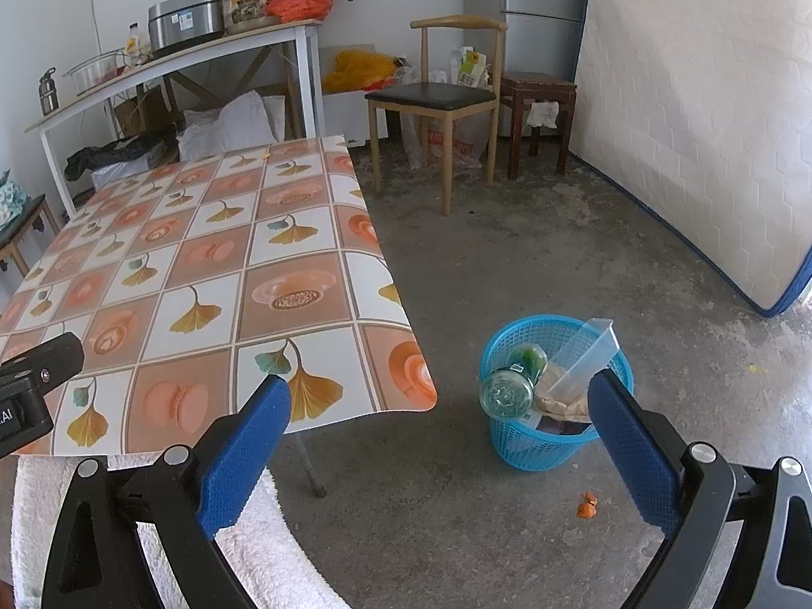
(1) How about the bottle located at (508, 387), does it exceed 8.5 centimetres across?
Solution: No
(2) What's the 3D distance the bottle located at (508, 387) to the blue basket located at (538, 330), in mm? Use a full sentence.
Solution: A string stretched from the bottle located at (508, 387) to the blue basket located at (538, 330) would measure 199 millimetres.
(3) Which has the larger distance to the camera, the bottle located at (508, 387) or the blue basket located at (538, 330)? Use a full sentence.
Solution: As for the bottle located at (508, 387) and the blue basket located at (538, 330), the farther away is the blue basket.
